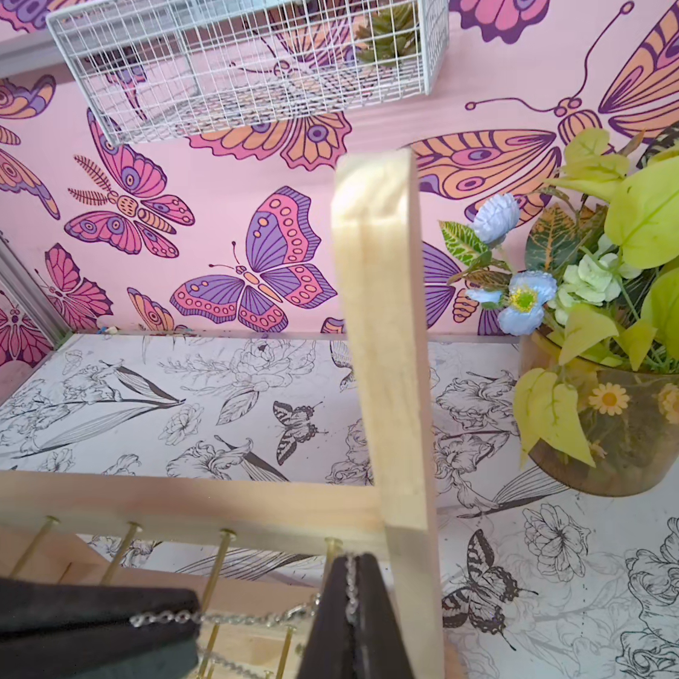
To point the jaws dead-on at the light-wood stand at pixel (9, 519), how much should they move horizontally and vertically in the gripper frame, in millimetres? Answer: 147 to the left, 51 down
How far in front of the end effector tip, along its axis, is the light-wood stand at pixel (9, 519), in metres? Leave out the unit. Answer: 0.061
